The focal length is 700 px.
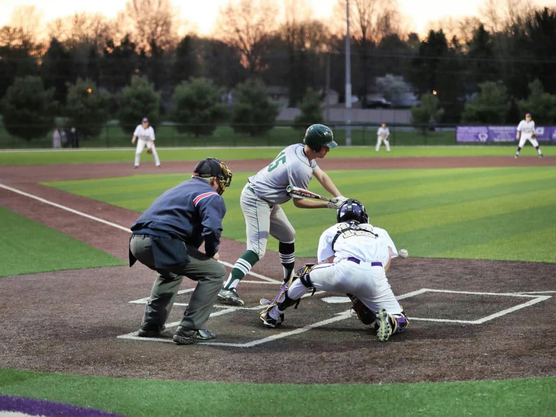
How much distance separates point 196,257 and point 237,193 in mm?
13562

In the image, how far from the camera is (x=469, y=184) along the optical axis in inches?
856

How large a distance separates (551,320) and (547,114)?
6055 cm

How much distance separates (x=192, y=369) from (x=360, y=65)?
76.3 metres

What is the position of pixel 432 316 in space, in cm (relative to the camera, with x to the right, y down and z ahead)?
(161, 113, 730)

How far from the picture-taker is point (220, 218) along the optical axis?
6.20m

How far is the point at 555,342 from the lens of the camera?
6.07 metres

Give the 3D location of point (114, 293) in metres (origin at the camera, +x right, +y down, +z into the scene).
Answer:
(-2.05, 1.07, 8.77)

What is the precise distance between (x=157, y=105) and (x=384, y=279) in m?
56.3

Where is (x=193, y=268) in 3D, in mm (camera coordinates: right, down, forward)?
(-778, 552, 6422)

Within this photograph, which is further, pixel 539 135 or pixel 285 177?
pixel 539 135

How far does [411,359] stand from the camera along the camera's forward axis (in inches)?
225

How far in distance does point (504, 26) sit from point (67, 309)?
3031 inches

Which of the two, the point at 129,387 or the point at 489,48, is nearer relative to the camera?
the point at 129,387

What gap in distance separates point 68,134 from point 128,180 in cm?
2854

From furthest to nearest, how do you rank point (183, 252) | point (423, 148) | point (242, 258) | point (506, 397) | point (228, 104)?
point (228, 104) > point (423, 148) > point (242, 258) > point (183, 252) > point (506, 397)

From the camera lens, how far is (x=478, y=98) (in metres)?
64.2

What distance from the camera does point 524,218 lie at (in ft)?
47.5

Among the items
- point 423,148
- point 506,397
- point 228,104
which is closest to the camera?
point 506,397

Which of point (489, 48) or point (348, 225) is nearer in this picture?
point (348, 225)

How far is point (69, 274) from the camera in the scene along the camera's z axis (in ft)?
33.0

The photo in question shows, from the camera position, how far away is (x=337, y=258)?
6.54 metres

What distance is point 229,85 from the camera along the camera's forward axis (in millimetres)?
78812
